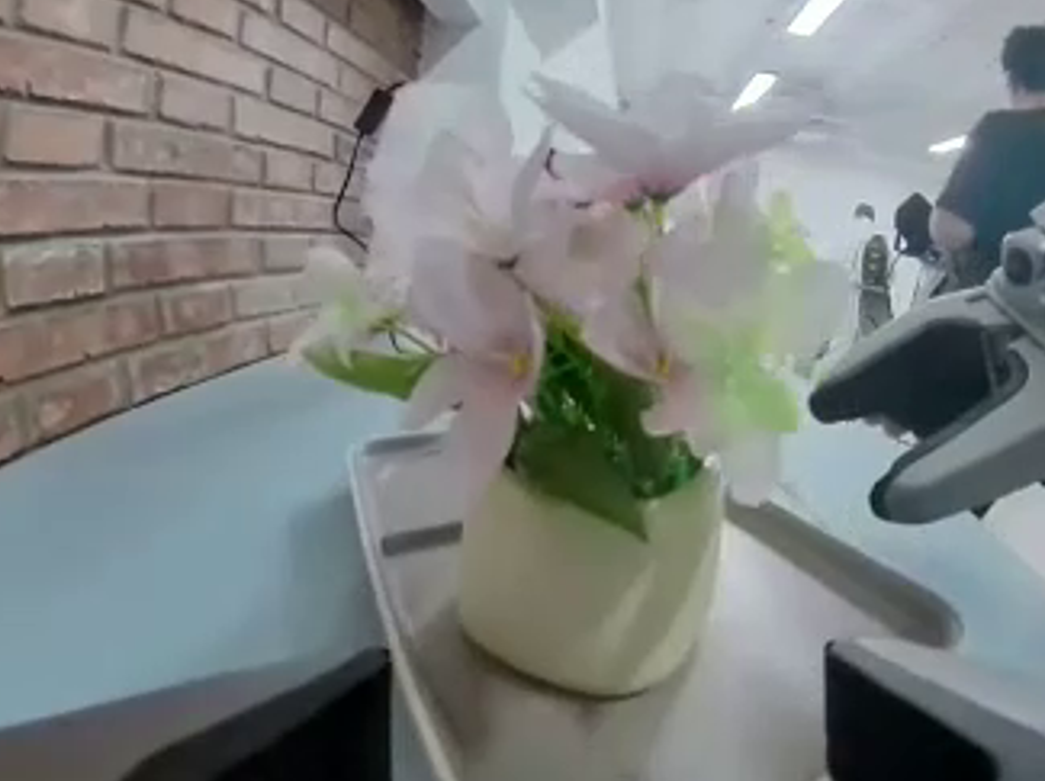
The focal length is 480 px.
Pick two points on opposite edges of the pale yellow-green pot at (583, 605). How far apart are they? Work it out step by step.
True span ≈ 9.3 cm
Edge pixels: (461, 583), (715, 583)
Span in the image = 715 − 461 = 254 px
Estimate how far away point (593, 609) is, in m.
0.152
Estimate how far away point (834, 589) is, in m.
0.229
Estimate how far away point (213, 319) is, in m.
0.488
